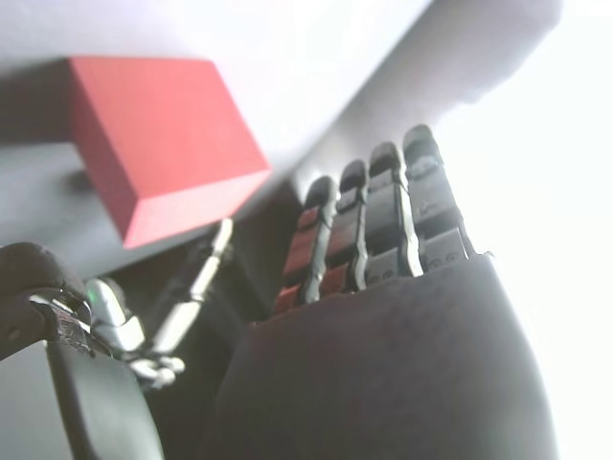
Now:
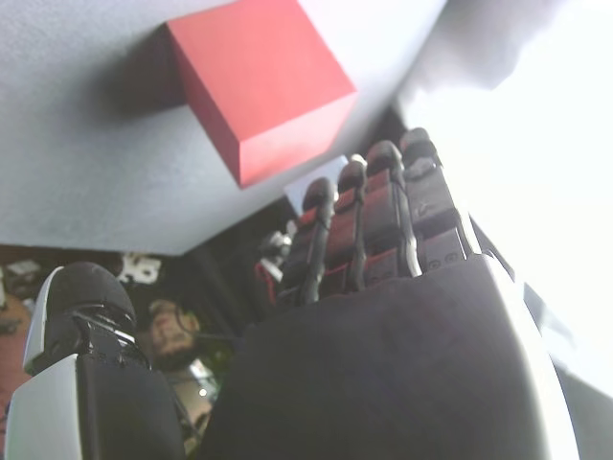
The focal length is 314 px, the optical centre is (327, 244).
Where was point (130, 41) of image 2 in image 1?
[19, 65]
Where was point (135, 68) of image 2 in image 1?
[16, 94]
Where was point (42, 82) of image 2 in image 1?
out of view
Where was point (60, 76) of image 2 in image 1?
out of view
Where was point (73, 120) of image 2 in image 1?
out of view
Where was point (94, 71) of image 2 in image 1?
out of view
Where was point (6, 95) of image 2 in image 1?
out of view
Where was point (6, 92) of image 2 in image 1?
out of view
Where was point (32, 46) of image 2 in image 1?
out of view
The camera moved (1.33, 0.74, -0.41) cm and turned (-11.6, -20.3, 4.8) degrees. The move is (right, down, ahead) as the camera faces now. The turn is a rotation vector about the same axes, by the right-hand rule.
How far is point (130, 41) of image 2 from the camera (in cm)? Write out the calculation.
In image 1: (19, 65)
Lens distortion: too large to triangulate
Depth by eye ≈ 21.6 cm
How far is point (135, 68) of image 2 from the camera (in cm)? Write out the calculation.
In image 1: (16, 94)
Lens distortion: too large to triangulate
Depth by eye ≈ 23.8 cm
